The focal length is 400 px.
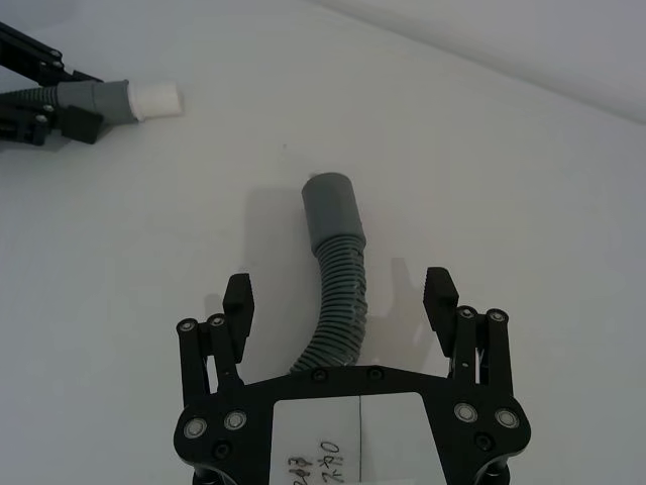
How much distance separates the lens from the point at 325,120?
244 mm

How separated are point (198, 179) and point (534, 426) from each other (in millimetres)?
205

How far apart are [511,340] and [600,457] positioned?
58 mm

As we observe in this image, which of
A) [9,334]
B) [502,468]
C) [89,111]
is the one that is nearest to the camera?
[502,468]

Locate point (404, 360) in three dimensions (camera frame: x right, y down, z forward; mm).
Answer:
(36, 54, 182)

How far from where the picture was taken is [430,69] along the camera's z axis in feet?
0.886

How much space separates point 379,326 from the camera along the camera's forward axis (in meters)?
0.188

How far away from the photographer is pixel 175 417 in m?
0.165

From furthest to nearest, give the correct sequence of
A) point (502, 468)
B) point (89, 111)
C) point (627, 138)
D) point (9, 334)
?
1. point (627, 138)
2. point (89, 111)
3. point (9, 334)
4. point (502, 468)

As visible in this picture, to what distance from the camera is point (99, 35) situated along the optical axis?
26.7 centimetres

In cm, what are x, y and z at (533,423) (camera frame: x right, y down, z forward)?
(9.2, 8.0, 17.3)

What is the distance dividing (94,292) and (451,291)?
164mm

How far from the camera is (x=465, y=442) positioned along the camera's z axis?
99 millimetres

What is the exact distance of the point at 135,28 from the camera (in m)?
0.272

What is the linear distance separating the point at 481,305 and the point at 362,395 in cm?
11.0

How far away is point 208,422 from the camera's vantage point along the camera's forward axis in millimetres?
105

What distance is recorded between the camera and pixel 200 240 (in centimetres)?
20.4

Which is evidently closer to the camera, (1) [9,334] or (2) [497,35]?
(1) [9,334]

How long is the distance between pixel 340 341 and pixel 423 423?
0.058 m

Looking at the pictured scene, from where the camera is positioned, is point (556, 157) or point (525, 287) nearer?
point (525, 287)

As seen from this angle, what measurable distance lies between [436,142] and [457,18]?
0.367 ft

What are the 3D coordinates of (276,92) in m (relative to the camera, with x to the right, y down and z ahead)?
(-0.031, -0.095, 0.252)

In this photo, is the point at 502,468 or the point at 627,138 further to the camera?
the point at 627,138
